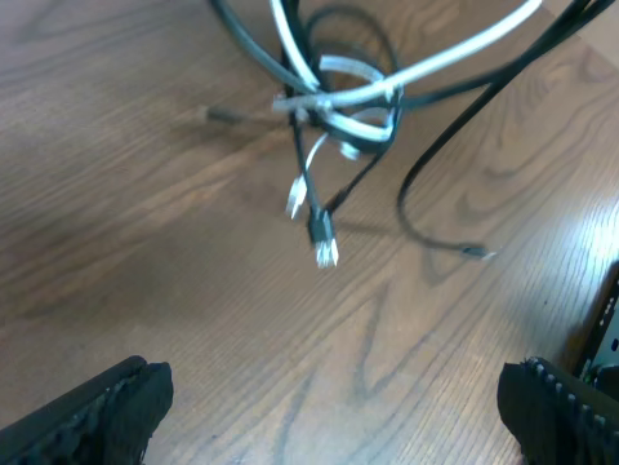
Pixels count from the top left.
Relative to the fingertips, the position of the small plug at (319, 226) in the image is higher.
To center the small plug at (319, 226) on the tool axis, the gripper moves 1.9 cm left and 10.5 cm down.
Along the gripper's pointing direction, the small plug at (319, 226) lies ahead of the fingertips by 30.6 cm.
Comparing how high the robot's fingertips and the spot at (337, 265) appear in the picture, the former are lower.
